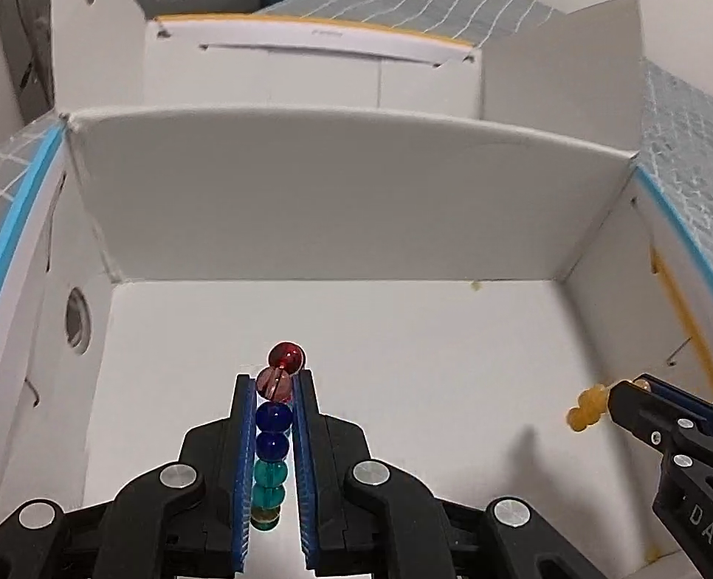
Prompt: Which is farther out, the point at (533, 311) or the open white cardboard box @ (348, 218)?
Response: The point at (533, 311).

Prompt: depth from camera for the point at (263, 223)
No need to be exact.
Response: 24 centimeters.

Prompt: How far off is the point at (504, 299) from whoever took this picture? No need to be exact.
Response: 31 centimeters.

